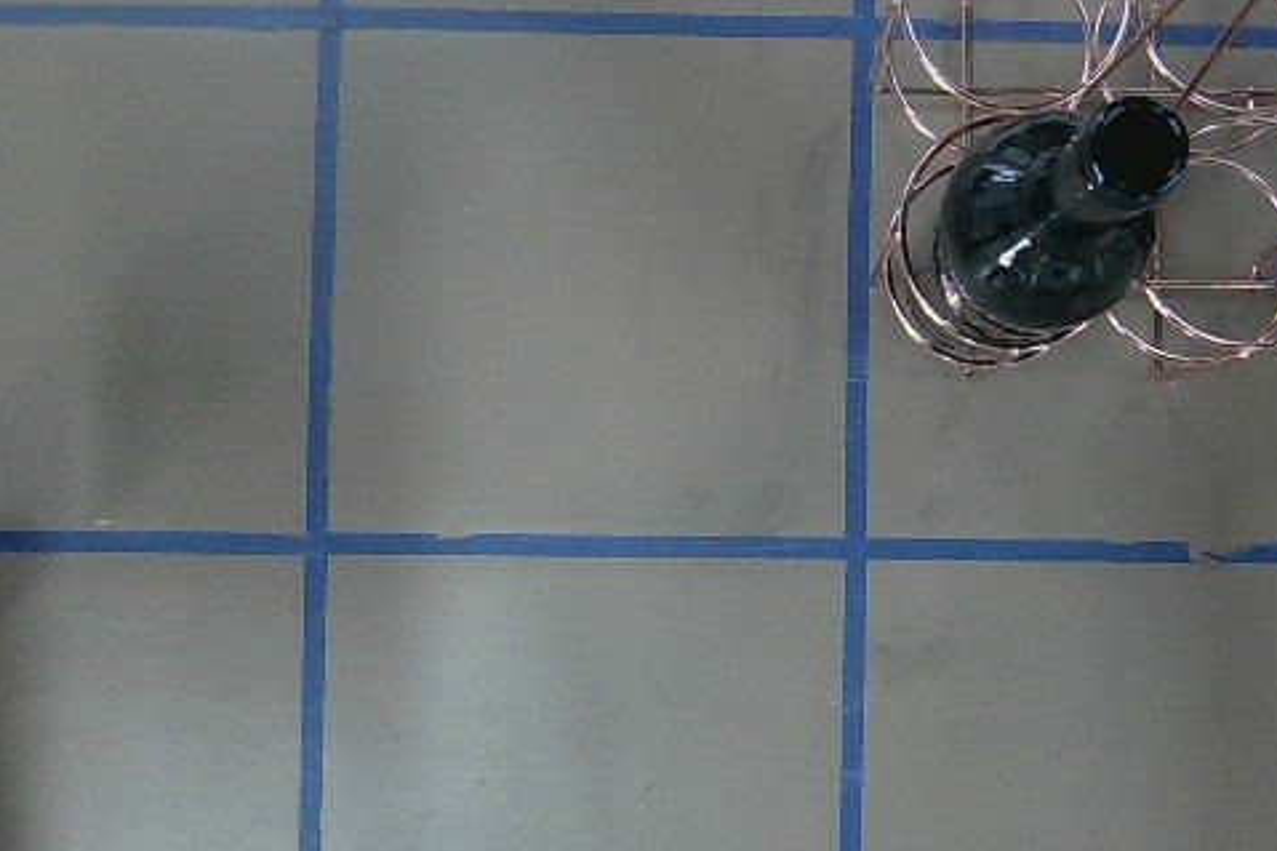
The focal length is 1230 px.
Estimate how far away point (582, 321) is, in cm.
56.0
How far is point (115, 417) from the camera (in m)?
0.554
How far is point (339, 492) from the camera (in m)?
0.557
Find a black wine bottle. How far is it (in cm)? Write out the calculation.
Location: (1046, 230)
Endpoints: (961, 165), (1150, 245)
Apparent span = √((1150 - 961)² + (245 - 165)²) = 205 px
Real span ≈ 6.7 cm
Depth = focal length × real span / apparent span = 1230 × 6.7 / 205 = 40.2 cm
